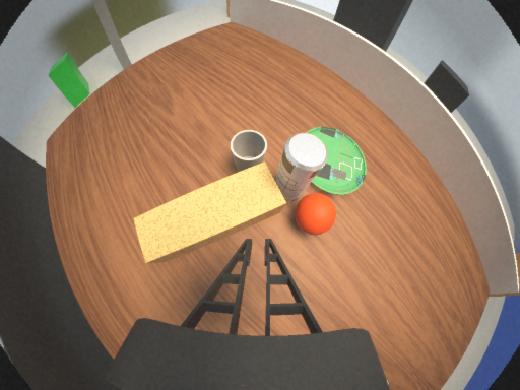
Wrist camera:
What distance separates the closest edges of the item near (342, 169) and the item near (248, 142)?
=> 68 mm
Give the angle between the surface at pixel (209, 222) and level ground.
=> 0°
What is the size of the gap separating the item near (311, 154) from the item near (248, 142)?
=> 27 mm
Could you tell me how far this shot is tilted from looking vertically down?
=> 19°
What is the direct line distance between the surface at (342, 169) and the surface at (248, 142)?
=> 196 mm
